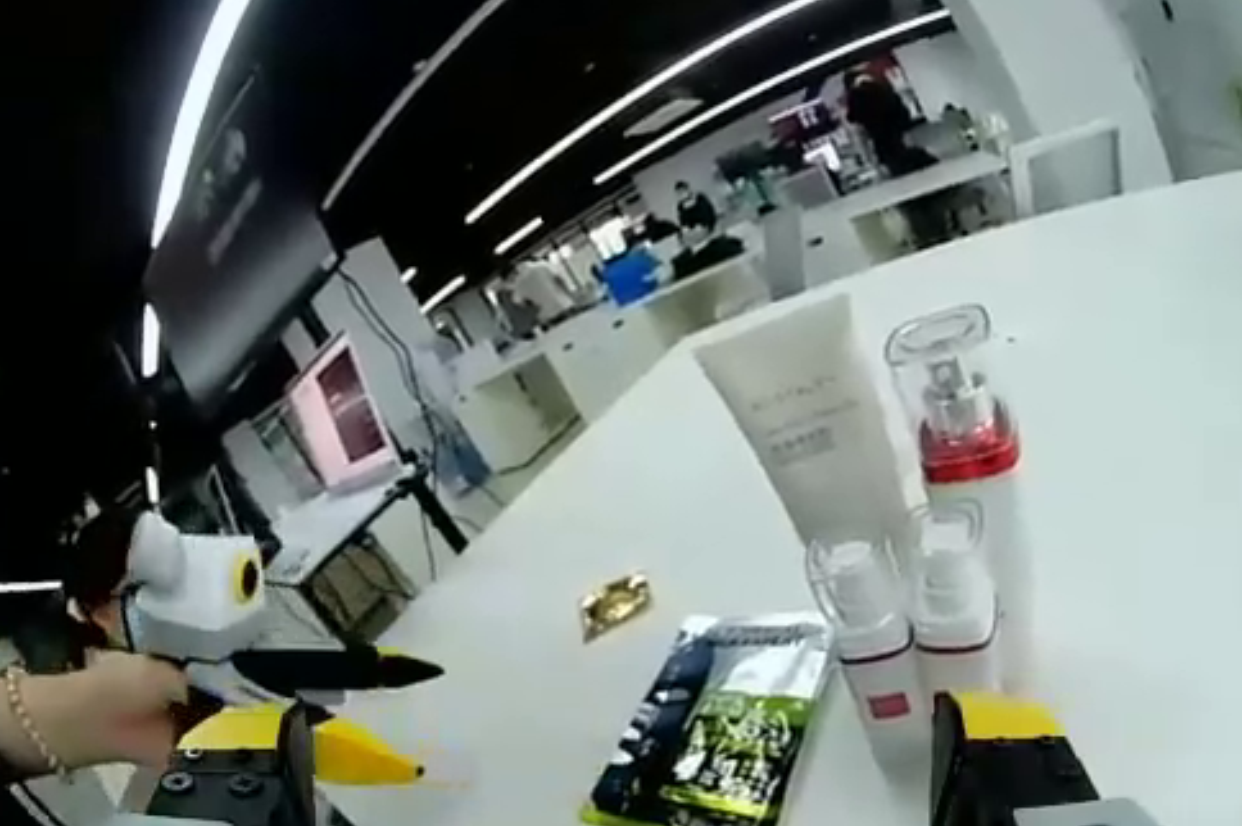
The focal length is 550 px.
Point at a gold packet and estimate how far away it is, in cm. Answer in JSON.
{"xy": [614, 604], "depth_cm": 44.6}
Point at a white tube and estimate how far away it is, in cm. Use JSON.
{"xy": [809, 437], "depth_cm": 19.2}
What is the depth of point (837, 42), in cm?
376.5
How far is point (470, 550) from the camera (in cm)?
75.7
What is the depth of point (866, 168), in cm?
394.2
